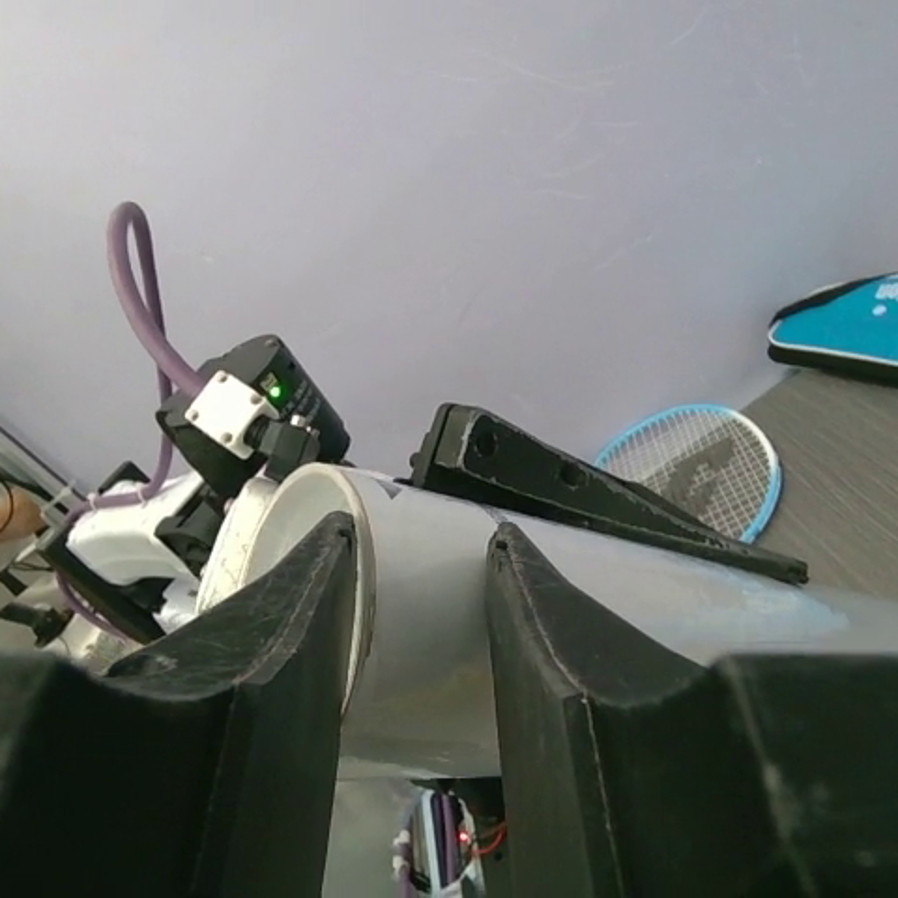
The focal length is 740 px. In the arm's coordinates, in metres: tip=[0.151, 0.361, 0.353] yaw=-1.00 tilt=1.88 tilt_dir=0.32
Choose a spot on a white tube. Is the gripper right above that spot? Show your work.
White tube: pixel (420, 719)
Going straight down, the gripper lands at: (419, 536)
Gap right in the picture ≈ -0.017 m
Gap up in the picture ≈ -0.022 m
Picture right, in the arm's axes = (cos(yaw), sin(yaw)) = (cos(-1.00), sin(-1.00)) = (0.540, -0.841)
Picture up, in the arm's axes = (-sin(yaw), cos(yaw)) = (0.841, 0.540)
Move = gap right · picture right + gap up · picture up = -0.017 · (0.540, -0.841) + (-0.022) · (0.841, 0.540) = (-0.028, 0.002) m
Target = tip + move = (0.151, 0.361) + (-0.028, 0.002) = (0.123, 0.363) m
Distance to move = √((-0.028)² + 0.002²) = 0.028 m
Lined up (within 0.02 m)? 0.028 ≥ 0.02, so no
